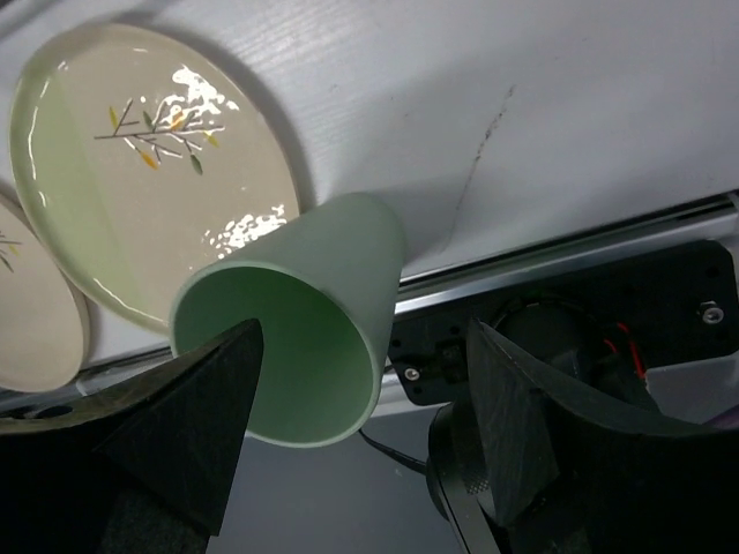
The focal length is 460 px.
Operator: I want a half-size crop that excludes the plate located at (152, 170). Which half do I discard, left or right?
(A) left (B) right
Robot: (A) left
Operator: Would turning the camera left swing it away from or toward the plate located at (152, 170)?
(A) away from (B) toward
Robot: (B) toward
